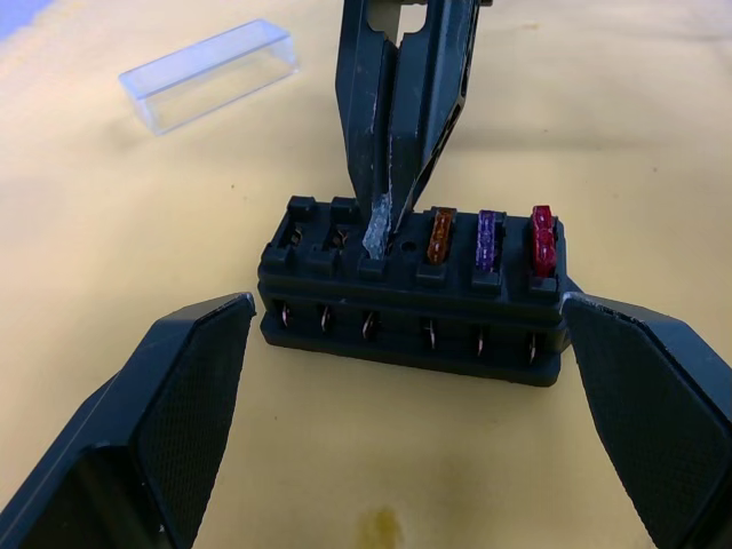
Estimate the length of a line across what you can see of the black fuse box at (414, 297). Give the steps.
Physical size ~ 4.7 cm
Endpoints: (408, 365), (423, 213)
Size in the image = sqrt((423 - 408)**2 + (365 - 213)**2) = 153 px
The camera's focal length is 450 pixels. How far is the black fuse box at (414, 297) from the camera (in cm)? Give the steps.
Distance = focal length * physical size / size in the image = 450 * 4.7 / 153 = 13.8 cm
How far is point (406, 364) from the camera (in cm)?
14.1
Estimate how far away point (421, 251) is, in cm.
13.3
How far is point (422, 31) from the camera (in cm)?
11.4
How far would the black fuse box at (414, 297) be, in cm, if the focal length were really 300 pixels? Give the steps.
Distance = focal length * physical size / size in the image = 300 * 4.7 / 153 = 9.2 cm
